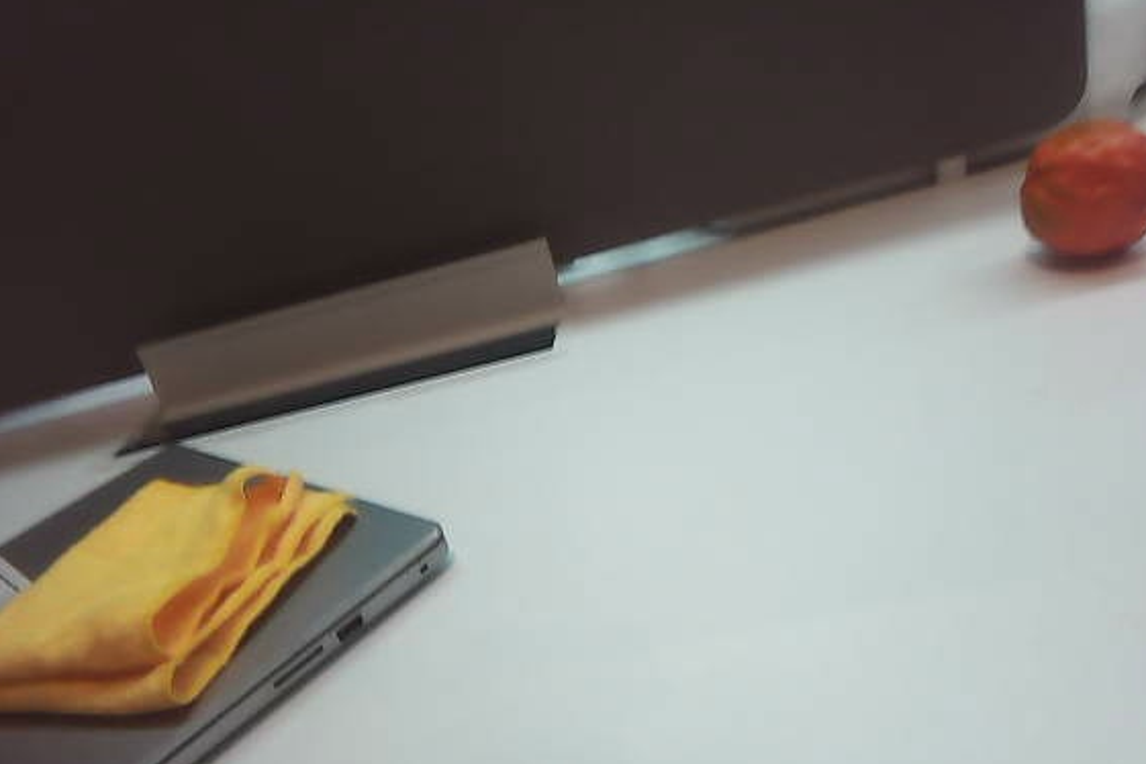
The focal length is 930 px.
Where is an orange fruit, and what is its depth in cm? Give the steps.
Pixel: (1095, 178)
Edges: (1094, 121), (1094, 254)
Size in the image = 254 - 121 = 133 px
Real size: about 7.3 cm
Distance = focal length * real size / size in the image = 930 * 7.3 / 133 = 51.0 cm
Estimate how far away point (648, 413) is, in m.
0.54
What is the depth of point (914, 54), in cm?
67.3
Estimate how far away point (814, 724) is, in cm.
31.3
